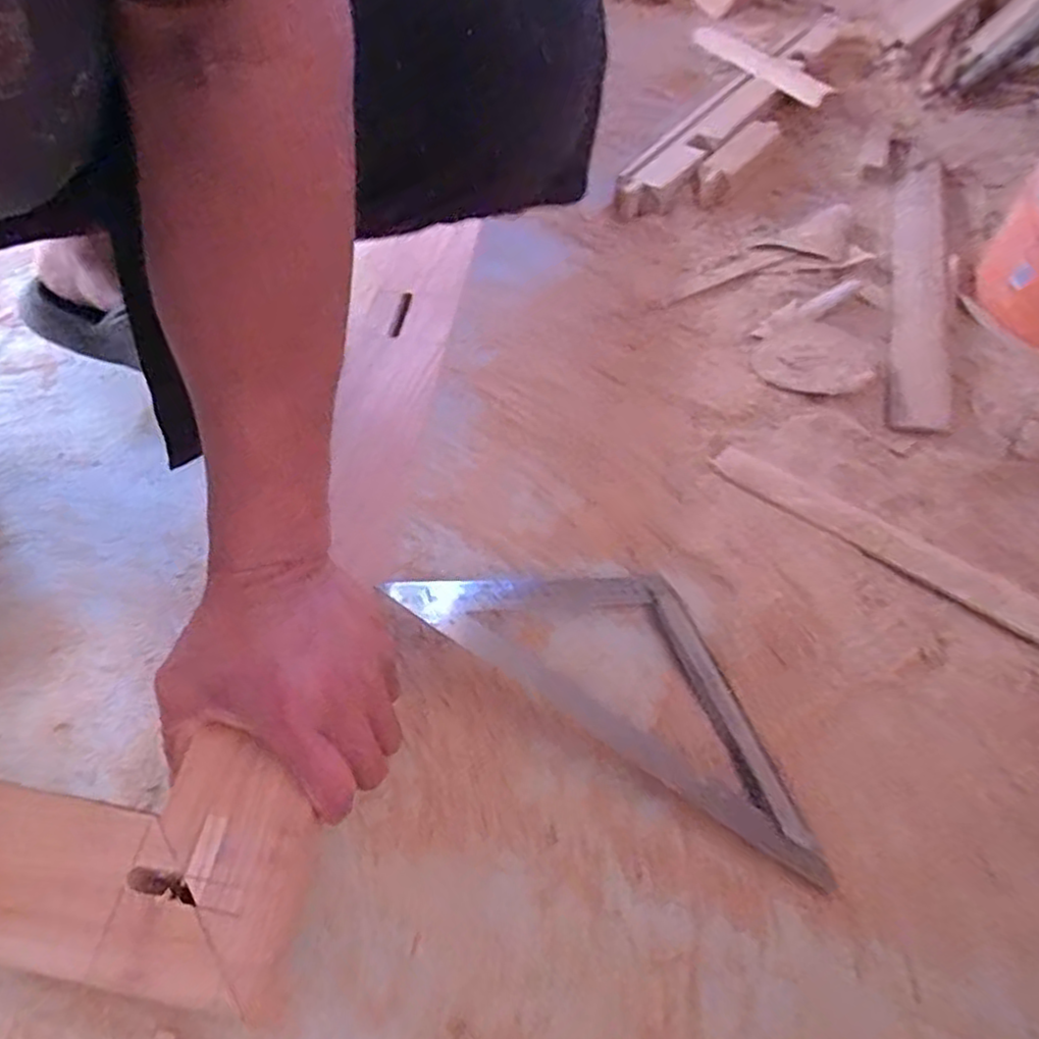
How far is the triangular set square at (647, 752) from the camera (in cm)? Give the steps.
Edge pixels: (386, 584), (836, 886)
Actual span: about 35.1 cm
Span in pixels = sqrt((836 - 386)^2 + (886 - 584)^2) = 542 px
Focal length: about 740 px
Depth = focal length * actual span / span in pixels = 740 * 35.1 / 542 = 47.9 cm
